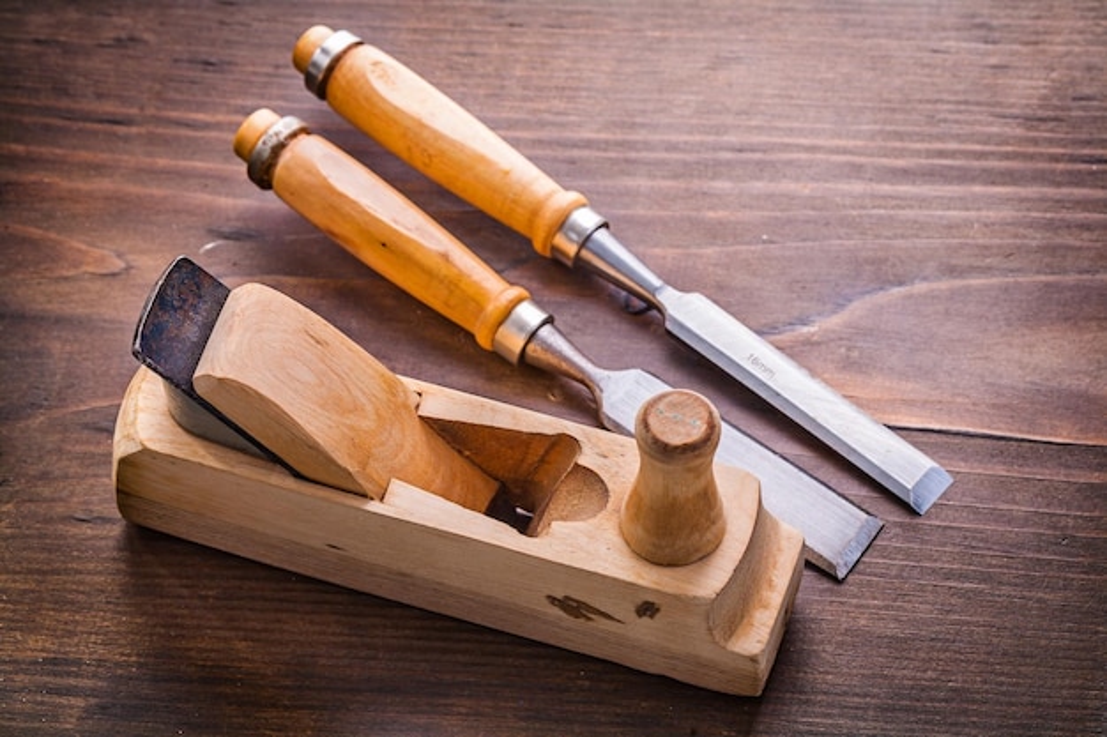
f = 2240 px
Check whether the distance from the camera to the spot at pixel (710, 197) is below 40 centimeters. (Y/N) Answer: N.
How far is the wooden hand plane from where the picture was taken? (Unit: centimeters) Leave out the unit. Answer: 67.5
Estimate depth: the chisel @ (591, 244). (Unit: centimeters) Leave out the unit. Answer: 74.2
